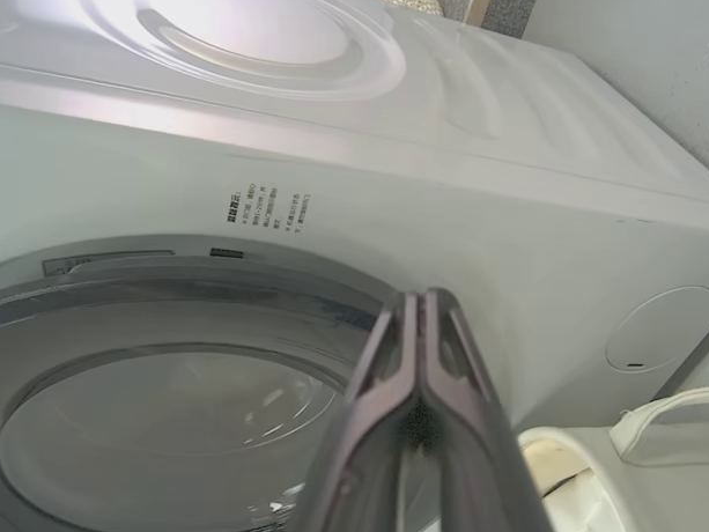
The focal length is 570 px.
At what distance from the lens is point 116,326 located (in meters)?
0.368

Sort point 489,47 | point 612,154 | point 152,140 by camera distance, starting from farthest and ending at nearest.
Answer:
point 489,47, point 612,154, point 152,140

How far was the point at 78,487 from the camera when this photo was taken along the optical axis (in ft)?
1.864

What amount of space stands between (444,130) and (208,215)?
18.4cm

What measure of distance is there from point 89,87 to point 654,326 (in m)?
0.480

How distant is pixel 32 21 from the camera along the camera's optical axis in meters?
0.369

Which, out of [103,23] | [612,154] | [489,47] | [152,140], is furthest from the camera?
[489,47]

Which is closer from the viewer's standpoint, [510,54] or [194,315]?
[194,315]

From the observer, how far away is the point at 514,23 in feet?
3.146

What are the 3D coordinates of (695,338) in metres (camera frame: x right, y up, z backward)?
(0.326, -0.071, -0.517)

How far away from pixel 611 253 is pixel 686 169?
17.4 cm

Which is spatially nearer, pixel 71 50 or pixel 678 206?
pixel 71 50

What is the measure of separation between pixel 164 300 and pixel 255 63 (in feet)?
0.600

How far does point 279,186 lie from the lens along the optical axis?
359 millimetres

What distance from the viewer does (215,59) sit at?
39.8 cm

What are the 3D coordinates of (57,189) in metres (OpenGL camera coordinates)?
(-0.173, 0.046, -0.350)

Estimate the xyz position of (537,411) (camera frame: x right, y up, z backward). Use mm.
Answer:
(179, -143, -554)

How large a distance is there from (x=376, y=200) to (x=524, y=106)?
0.239m

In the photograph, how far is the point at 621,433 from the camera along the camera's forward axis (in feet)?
1.370

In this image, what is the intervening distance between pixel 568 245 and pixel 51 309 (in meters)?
0.344

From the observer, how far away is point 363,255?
401 mm

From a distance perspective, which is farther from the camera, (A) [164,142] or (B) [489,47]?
(B) [489,47]

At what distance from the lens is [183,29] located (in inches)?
16.39
